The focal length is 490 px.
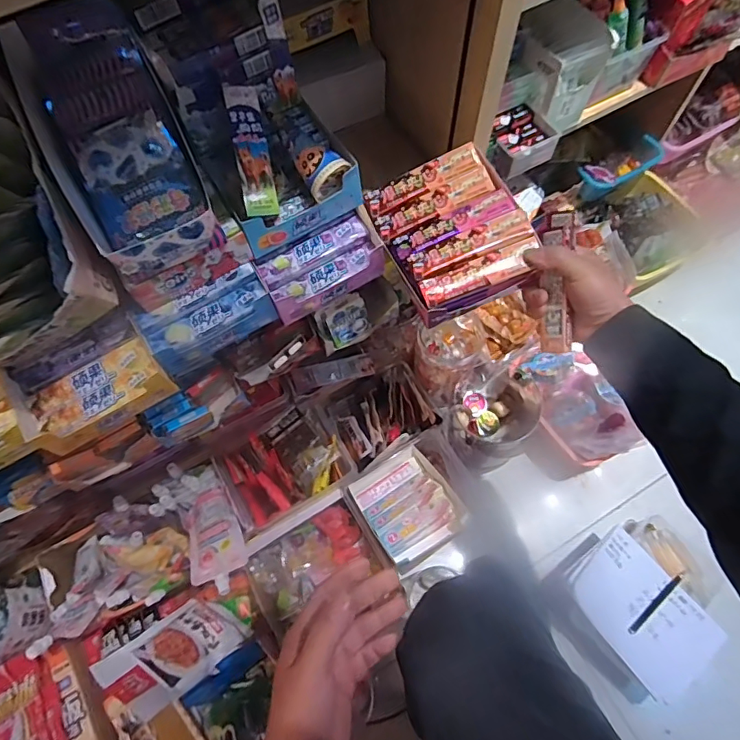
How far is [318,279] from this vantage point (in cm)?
54.4

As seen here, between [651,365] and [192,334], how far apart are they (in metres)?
0.44

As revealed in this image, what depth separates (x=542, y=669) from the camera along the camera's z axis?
0.42 metres

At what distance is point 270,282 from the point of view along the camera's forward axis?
51.9 centimetres

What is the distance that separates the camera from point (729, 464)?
15.07 inches

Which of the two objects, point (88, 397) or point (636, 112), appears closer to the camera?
point (88, 397)

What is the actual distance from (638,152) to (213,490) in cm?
114.4

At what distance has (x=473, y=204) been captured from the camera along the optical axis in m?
0.50

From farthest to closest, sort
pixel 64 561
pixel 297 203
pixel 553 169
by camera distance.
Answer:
pixel 553 169
pixel 64 561
pixel 297 203

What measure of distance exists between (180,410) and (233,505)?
28.2 centimetres

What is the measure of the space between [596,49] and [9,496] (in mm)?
948

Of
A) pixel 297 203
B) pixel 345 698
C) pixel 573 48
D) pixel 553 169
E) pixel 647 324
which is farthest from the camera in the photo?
pixel 553 169

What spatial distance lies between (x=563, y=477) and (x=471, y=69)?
2.374 feet

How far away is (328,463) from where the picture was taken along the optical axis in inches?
32.56

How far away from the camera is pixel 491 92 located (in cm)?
47.4

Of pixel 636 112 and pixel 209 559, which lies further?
pixel 636 112

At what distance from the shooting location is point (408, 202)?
51.3cm

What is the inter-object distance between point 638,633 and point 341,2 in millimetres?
947

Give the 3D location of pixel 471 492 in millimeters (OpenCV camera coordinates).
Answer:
(184, 222, 888)

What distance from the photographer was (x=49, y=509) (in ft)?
2.30

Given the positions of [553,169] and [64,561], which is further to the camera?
[553,169]

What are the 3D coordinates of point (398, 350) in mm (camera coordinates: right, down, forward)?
(53, -36, 908)

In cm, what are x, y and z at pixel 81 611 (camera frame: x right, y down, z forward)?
(-40.6, 34.1, 69.1)
